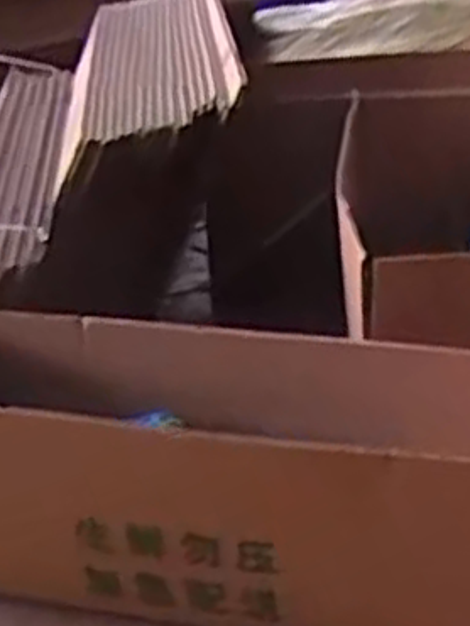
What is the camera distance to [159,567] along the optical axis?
86.0 centimetres

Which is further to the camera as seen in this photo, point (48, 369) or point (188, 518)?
point (48, 369)

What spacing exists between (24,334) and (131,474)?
205 millimetres

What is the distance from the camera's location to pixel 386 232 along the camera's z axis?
4.243ft

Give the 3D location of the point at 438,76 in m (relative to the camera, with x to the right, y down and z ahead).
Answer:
(0.247, -0.282, 1.367)

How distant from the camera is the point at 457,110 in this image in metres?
1.339

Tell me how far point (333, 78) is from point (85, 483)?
0.677m

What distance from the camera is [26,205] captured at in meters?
1.102

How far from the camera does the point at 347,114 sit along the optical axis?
127.9 centimetres

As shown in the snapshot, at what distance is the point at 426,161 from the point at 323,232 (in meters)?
0.148

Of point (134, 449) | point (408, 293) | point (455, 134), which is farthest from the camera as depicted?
point (455, 134)

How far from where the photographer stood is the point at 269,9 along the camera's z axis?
1990mm

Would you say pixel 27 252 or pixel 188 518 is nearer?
pixel 188 518

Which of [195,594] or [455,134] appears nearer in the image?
[195,594]

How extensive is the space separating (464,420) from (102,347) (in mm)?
318

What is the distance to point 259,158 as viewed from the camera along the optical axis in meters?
1.220

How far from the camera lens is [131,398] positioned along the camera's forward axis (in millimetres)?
948

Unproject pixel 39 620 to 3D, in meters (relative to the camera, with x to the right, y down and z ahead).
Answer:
(-0.171, 0.266, 0.907)

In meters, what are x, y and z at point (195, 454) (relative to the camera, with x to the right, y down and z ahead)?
(-0.030, 0.108, 0.815)

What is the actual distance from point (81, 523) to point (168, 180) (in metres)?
0.390

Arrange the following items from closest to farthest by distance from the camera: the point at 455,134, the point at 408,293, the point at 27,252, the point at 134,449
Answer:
the point at 134,449 → the point at 408,293 → the point at 27,252 → the point at 455,134

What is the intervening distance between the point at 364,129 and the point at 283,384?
0.470 meters

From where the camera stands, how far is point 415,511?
32.08 inches
